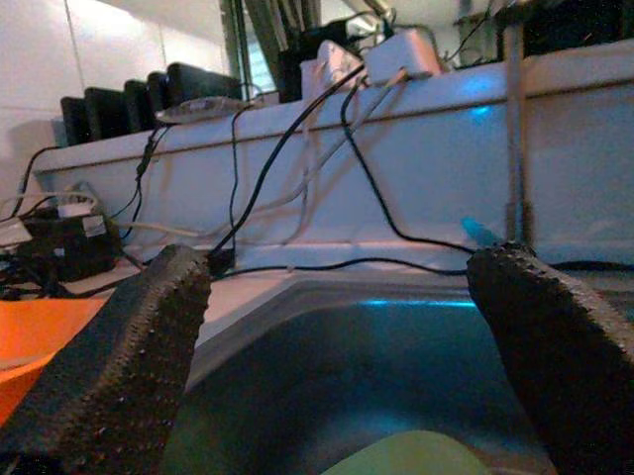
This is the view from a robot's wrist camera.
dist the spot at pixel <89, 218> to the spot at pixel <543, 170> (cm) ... 71.1
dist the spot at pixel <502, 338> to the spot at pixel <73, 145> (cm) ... 86.0
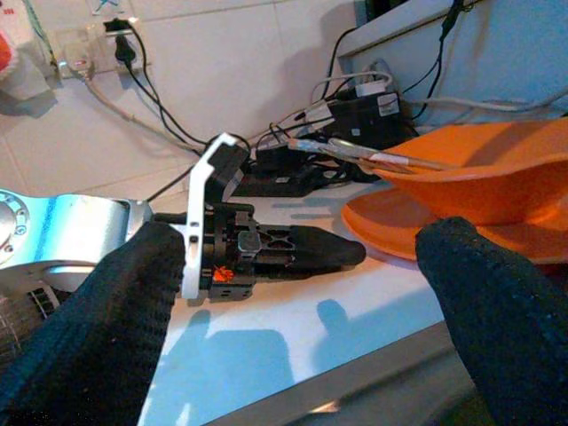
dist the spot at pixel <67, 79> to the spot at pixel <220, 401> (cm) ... 67.3
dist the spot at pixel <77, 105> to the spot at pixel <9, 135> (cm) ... 13.0
